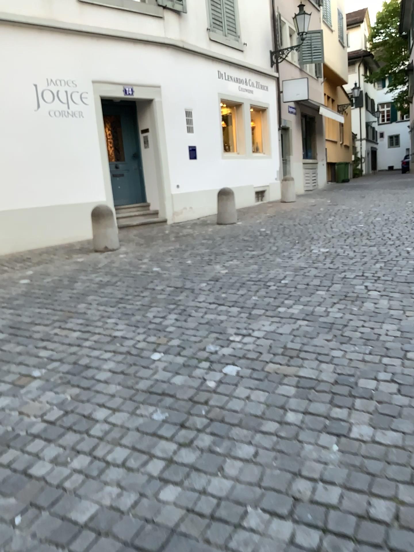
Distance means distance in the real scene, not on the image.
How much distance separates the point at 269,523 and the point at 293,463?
0.35 metres

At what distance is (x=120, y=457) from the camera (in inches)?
82.0

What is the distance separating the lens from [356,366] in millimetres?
2736

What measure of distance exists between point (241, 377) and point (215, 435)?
1.90 ft

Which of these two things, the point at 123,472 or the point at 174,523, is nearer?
the point at 174,523

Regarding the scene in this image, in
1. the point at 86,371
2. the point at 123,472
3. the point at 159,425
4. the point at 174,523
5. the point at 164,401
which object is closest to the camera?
the point at 174,523

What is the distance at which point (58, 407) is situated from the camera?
8.30ft

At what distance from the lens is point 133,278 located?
4.96 m

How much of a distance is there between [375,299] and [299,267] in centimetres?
120

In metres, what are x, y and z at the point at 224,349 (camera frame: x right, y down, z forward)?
(0.12, 0.54, 3.13)

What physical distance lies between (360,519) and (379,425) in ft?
2.05

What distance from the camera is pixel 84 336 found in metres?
3.55

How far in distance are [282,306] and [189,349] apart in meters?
1.05

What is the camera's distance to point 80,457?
2.10 metres

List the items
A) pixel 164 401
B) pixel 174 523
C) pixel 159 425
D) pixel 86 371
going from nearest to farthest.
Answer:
pixel 174 523, pixel 159 425, pixel 164 401, pixel 86 371

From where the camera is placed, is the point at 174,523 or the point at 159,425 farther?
the point at 159,425

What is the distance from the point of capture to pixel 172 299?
420 cm

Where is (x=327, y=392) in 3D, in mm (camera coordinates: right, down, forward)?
(652, 656, 2479)

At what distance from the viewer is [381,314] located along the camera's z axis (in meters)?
3.53

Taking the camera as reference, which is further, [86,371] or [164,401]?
[86,371]

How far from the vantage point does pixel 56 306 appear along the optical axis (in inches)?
170

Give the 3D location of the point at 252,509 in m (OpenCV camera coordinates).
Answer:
(0.17, 0.89, 1.72)

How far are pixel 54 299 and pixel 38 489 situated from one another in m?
2.78
